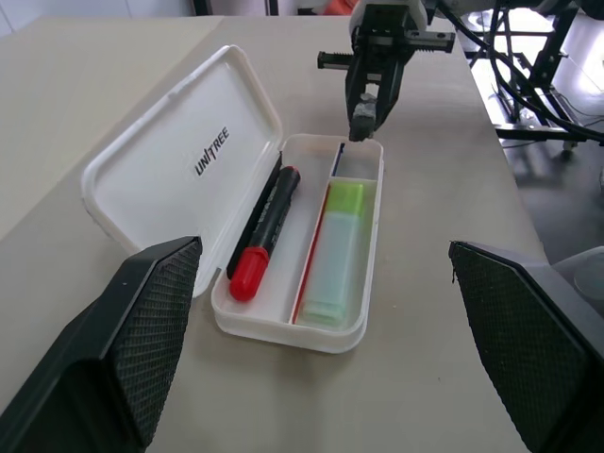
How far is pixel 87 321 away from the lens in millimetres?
61

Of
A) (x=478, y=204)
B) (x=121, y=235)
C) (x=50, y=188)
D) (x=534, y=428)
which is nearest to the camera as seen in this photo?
(x=534, y=428)

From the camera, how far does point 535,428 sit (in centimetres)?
6.7

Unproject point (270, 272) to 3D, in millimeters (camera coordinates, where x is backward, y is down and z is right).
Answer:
(-243, 29, -20)

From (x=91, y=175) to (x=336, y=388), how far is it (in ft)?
0.515

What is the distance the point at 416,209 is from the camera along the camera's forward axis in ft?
0.937

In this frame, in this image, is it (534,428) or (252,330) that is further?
(252,330)

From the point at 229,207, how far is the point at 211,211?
0.057 feet

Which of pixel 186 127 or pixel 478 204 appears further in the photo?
pixel 478 204

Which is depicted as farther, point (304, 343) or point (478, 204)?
point (478, 204)

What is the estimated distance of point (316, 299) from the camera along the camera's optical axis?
223 millimetres

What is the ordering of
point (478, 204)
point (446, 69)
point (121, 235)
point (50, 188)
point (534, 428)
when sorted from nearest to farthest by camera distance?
point (534, 428) < point (121, 235) < point (478, 204) < point (50, 188) < point (446, 69)

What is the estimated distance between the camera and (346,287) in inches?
9.04

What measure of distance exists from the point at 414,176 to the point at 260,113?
139 mm

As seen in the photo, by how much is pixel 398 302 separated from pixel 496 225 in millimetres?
106

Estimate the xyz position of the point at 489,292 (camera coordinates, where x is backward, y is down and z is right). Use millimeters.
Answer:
(-82, 14, 42)

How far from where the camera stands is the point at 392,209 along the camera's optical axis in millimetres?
286

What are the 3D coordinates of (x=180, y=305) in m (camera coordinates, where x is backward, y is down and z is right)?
(-0.085, 0.018, -0.027)

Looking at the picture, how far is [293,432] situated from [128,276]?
0.141m

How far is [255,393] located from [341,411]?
0.045 metres

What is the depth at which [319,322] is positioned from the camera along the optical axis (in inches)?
8.30

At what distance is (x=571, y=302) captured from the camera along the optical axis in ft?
0.211

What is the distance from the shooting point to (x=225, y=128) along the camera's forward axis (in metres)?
0.261
